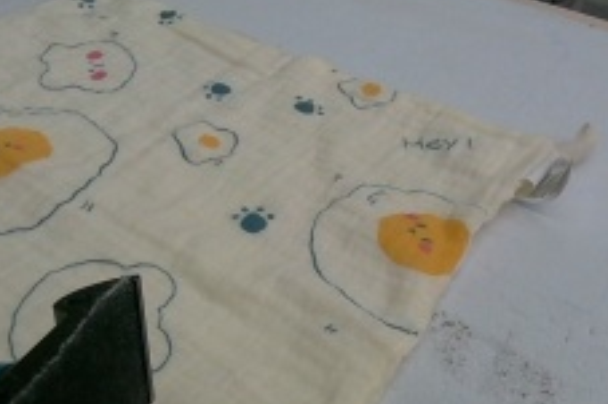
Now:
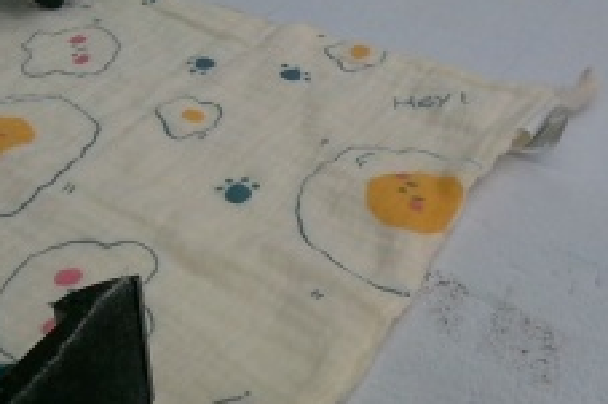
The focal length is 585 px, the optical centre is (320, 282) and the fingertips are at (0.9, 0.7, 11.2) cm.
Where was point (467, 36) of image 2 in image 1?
[473, 82]
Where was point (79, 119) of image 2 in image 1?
[96, 136]
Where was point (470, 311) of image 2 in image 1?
[473, 353]
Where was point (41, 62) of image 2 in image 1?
[58, 76]
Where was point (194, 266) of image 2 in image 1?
[211, 293]
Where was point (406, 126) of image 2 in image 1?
[415, 167]
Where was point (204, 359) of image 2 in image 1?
[222, 387]
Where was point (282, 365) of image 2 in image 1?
[297, 396]
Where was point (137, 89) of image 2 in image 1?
[155, 110]
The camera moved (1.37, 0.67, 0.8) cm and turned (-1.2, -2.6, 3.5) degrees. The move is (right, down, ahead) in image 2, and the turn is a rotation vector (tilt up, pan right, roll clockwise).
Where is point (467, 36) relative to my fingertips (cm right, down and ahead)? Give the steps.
Match in image 1: (473, 82)
Lens distortion: small
Without the rotation = (473, 82) rotated by (1.2, 2.6, -3.5) degrees = (490, 56)
Disparity in x = 490 - 467 = 23 px
Pixels from centre = 490 - 320 = 170 px
Depth = (focal length * move right - pixels from centre * move ahead) / disparity = (585 * 1.37 - 170 * 0.8) / 23 = (801.45 - 136) / 23 = 665.45 / 23 = 28.9 cm
Right of the camera ≈ 7.3 cm
Down from the camera ≈ -12.3 cm
Offset = (right, down, depth) - fingertips = (7.3, -12.3, 28.9) - (0.9, 0.7, 11.2) = (6.4, -13.0, 17.7) cm
Would closing now pinch that exact spot? no
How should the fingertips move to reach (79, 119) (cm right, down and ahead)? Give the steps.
Match in image 1: (96, 136)
Lens distortion: small
Without the rotation = (96, 136) rotated by (1.2, 2.6, -3.5) degrees = (116, 138)
Disparity in x = 116 - 79 = 37 px
Pixels from centre = 116 - 320 = -204 px
Depth = (focal length * move right - pixels from centre * move ahead) / disparity = (585 * 1.37 - (-204) * 0.8) / 37 = (801.45 - (-163.2)) / 37 = 964.65 / 37 = 26.1 cm
Right of the camera ≈ -10.9 cm
Down from the camera ≈ -7.4 cm
Offset = (right, down, depth) - fingertips = (-10.9, -7.4, 26.1) - (0.9, 0.7, 11.2) = (-11.8, -8.1, 14.9) cm
Would closing now pinch that exact spot? no
